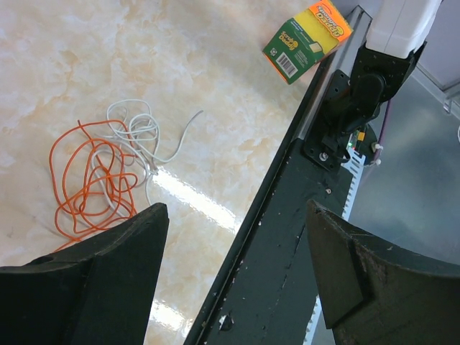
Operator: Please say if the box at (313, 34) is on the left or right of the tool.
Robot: Should be right.
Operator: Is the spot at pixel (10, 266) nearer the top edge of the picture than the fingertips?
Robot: No.
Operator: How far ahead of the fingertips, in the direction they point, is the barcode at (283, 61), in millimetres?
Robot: That'd be 327 millimetres.
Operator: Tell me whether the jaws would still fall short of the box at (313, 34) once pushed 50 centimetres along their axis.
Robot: no
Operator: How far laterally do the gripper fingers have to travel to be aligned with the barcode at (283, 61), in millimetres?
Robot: Probably 72 millimetres right.
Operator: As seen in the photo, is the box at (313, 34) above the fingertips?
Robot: Yes.
